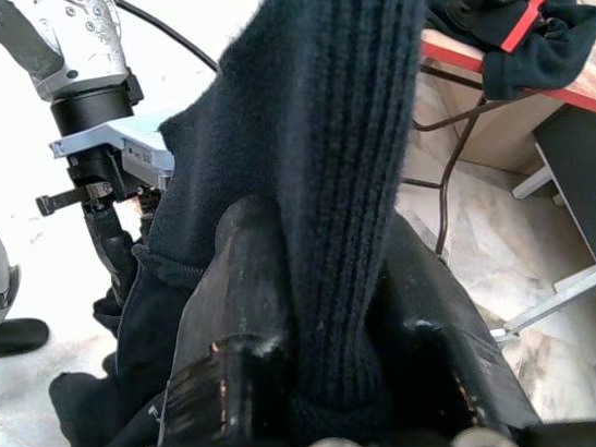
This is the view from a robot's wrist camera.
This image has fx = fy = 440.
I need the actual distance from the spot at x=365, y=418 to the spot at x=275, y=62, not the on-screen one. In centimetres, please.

5.9

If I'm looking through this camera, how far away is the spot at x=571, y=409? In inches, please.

45.9

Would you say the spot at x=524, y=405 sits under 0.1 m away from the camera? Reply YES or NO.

YES

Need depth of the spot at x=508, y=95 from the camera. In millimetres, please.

579

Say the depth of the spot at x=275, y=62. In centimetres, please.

7.6

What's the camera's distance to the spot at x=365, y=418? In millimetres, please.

62

